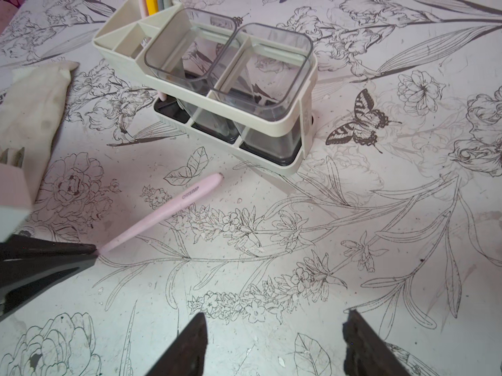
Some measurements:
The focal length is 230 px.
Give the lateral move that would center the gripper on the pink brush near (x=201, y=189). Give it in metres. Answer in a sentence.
Seen from the wrist camera, the pink brush near (x=201, y=189) is offset from the fingertips by 0.070 metres left.
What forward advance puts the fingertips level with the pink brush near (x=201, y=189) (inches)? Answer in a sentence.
The approach depth from the fingertips to the pink brush near (x=201, y=189) is about 5.1 inches.
